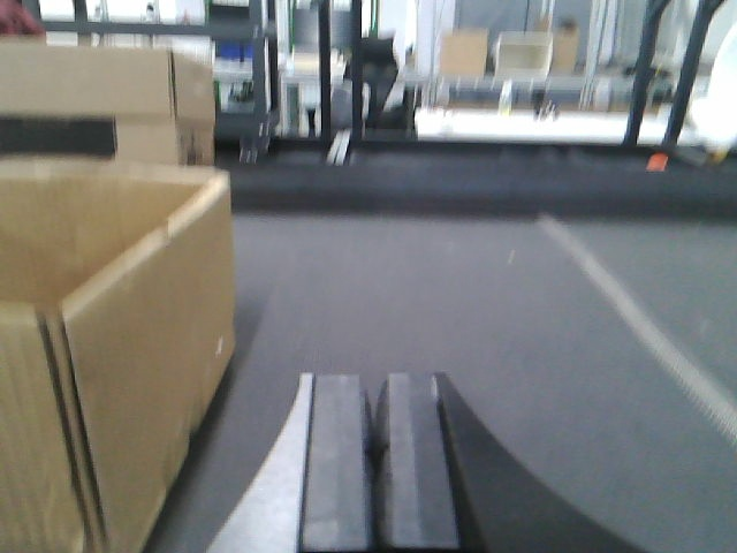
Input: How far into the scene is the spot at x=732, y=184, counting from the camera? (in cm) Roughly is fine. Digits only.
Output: 102
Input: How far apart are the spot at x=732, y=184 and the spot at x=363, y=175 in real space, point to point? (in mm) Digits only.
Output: 660
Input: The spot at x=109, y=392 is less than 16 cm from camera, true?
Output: No
